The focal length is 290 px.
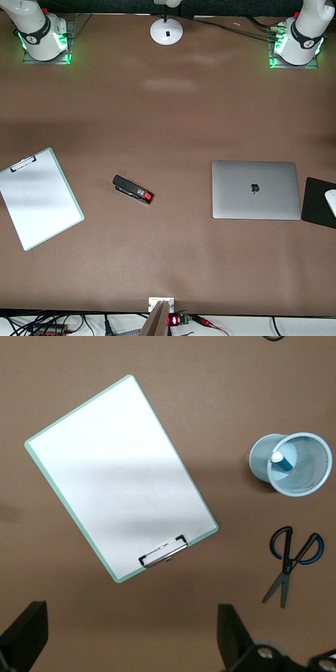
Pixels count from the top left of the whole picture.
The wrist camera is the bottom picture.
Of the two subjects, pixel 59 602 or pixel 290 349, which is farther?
pixel 59 602

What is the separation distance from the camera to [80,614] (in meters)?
0.569

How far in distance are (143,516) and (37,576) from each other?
24.2cm

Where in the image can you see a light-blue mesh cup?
(291, 463)

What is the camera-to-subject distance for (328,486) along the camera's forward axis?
0.522 m

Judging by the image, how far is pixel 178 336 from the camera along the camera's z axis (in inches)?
18.24

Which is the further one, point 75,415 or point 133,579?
point 133,579

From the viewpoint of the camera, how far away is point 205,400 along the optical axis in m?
0.485

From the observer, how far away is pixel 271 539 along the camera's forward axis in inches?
21.29

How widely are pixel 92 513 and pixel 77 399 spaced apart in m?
0.198

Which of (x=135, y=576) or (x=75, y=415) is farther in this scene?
(x=135, y=576)

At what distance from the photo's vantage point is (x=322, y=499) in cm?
52.7

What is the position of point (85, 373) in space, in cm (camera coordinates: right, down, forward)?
(-13.7, -21.5, 47.2)

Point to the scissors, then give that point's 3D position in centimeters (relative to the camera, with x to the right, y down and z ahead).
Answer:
[291,563], at (23.0, 11.1, 55.0)

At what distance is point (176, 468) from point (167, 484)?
1.32 inches

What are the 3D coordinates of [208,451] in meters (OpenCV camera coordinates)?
(0.069, -0.090, 0.504)

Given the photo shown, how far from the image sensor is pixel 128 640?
584mm

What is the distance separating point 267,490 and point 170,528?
0.607ft

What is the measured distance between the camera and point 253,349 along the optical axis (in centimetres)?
47.0
